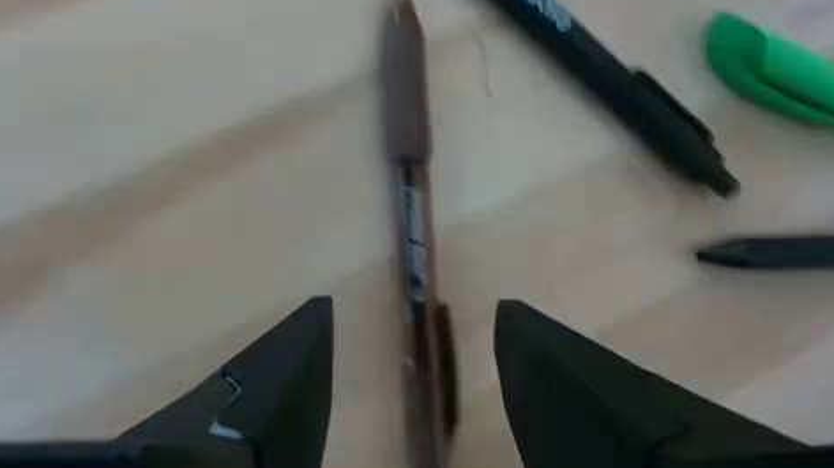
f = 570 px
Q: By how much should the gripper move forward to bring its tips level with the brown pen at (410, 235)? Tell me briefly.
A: 4 cm more.
